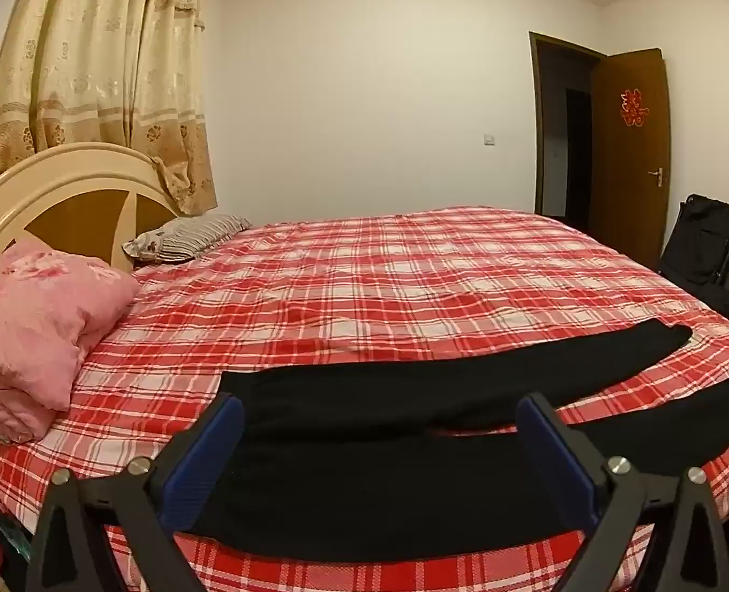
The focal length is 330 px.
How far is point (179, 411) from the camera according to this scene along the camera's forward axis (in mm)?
401

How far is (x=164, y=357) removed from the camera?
1.725ft

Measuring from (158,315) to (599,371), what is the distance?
91.5 centimetres

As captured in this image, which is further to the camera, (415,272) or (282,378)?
(415,272)

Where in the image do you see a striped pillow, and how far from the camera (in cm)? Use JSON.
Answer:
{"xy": [189, 237], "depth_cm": 117.7}

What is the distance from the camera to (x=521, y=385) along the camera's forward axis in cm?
40.3

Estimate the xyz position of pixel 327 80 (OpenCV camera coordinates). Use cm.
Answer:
(-29.2, -159.3, 203.3)

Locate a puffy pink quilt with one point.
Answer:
(28,323)

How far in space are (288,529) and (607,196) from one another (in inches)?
131.41

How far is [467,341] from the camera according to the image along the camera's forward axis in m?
0.54

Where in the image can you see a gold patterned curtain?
[98, 71]

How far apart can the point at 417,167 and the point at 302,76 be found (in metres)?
1.13

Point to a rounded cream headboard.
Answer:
[55,189]

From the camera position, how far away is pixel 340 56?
1961 millimetres

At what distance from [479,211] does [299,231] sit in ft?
2.99

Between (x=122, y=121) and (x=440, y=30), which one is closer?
(x=122, y=121)

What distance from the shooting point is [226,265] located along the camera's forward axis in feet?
3.25

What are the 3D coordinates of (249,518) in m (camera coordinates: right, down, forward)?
(-0.114, 0.216, 0.250)

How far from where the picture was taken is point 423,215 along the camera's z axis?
1573 mm

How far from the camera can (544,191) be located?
12.565ft

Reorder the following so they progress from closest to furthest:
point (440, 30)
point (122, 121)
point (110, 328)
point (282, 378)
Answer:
point (282, 378), point (110, 328), point (122, 121), point (440, 30)
